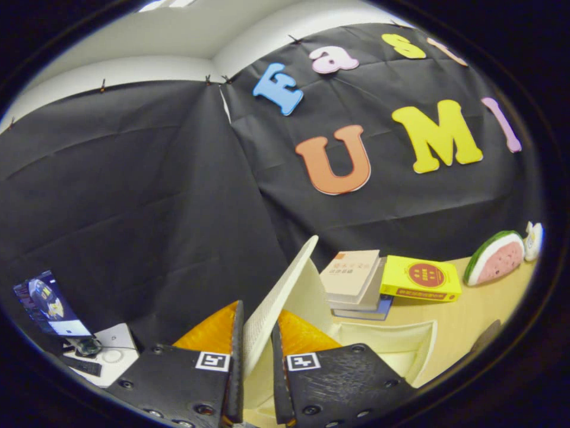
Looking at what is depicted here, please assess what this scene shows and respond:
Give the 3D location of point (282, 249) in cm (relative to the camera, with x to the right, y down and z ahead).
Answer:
(-0.9, 23.0, 105.6)

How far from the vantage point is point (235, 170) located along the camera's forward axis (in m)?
0.932

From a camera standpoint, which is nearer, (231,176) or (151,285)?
(151,285)

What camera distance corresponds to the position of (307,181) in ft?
3.059

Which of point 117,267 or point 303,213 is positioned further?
point 303,213

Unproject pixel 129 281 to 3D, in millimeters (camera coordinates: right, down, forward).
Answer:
(-644, 329, 551)

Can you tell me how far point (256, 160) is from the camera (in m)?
0.999

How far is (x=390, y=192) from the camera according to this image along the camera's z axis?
28.16 inches

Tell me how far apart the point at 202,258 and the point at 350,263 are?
61.5 centimetres

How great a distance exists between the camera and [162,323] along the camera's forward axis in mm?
607

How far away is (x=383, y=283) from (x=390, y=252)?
1.272 ft

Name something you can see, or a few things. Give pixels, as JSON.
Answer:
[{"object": "wooden counter", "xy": [471, 315]}, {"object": "yellow book", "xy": [420, 278]}, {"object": "storage box", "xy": [399, 348]}, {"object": "tilted screen", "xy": [49, 303]}, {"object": "square black-and-white marker", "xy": [303, 361]}, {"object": "watermelon-slice toy", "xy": [494, 257]}]

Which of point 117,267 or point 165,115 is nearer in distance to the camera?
point 117,267

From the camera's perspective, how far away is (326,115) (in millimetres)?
769

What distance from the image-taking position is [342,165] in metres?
0.811

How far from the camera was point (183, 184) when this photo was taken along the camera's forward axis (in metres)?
0.752

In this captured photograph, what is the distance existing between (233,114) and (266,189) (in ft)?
1.855

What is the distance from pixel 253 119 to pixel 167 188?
0.633 metres
